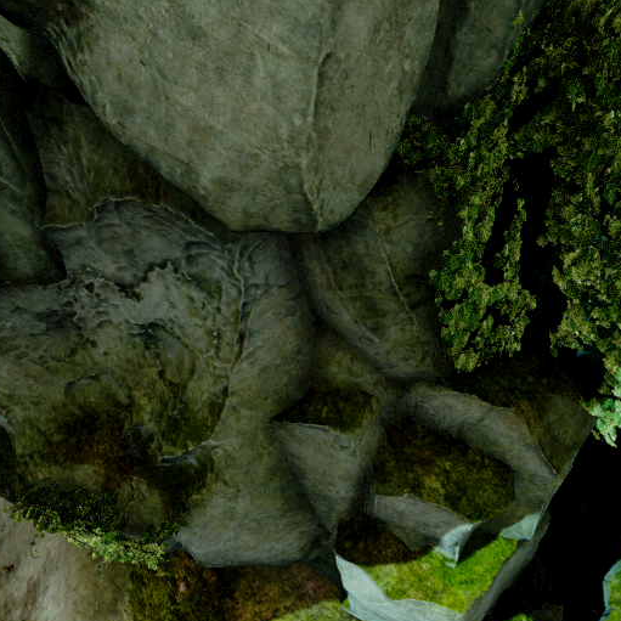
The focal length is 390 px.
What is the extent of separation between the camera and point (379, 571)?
531 centimetres

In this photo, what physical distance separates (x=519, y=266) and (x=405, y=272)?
1.90m

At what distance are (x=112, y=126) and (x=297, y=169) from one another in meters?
1.48

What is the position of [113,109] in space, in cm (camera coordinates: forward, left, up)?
(296, 147, 151)

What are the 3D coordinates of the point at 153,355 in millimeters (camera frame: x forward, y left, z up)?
(5457, 2088, -589)

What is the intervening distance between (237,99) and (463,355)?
3.76m

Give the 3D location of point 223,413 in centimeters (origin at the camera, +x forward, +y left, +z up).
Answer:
(521, 111, -132)

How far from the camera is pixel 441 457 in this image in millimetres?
5065

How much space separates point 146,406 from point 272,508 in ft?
7.54

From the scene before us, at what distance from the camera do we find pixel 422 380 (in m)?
4.96

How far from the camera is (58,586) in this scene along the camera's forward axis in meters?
7.53

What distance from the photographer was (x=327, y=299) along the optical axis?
4.62 meters

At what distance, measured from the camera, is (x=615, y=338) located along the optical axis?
4.04m

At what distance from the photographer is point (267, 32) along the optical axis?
2286 millimetres

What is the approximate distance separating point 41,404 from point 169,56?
4.93 meters

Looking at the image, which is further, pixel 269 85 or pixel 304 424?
pixel 304 424

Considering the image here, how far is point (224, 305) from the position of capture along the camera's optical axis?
15.4ft

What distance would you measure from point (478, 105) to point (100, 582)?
8752mm

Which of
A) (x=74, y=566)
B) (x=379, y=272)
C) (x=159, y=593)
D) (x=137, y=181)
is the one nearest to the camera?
(x=137, y=181)

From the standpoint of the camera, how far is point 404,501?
16.3 ft

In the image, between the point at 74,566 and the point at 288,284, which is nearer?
the point at 288,284

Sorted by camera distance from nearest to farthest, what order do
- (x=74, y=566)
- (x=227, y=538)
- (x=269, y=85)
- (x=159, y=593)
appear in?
(x=269, y=85), (x=227, y=538), (x=159, y=593), (x=74, y=566)

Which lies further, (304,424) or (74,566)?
(74,566)
